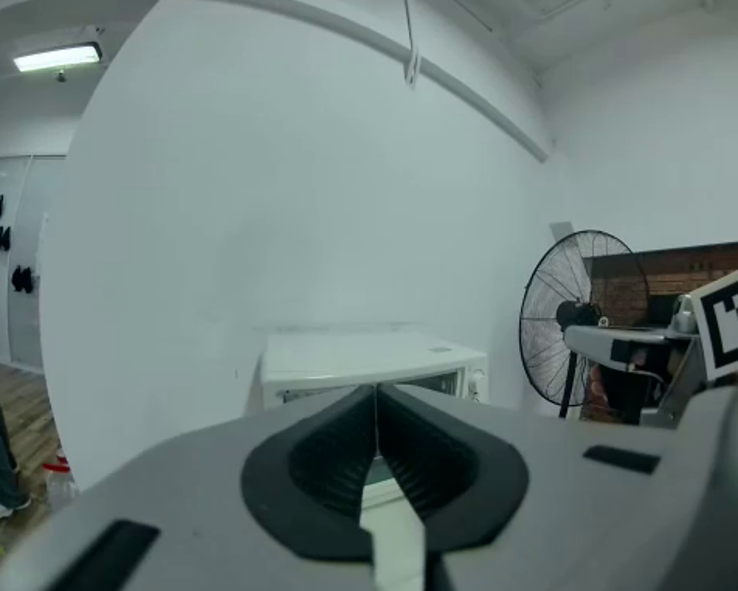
the oven located at x=369, y=365–the point at x=419, y=112 distance	927 millimetres
distance to the point at x=363, y=182 minus distance to the oven located at x=369, y=365	265 millimetres
farther item, the point at x=279, y=365 vs the point at x=585, y=287	the point at x=585, y=287
depth of the point at x=210, y=366	493 millimetres
depth of the point at x=383, y=73	661 millimetres
the point at x=383, y=73 → the point at x=210, y=366 length	1122 millimetres
nearer the camera, the point at x=419, y=112 or the point at x=227, y=211	the point at x=227, y=211
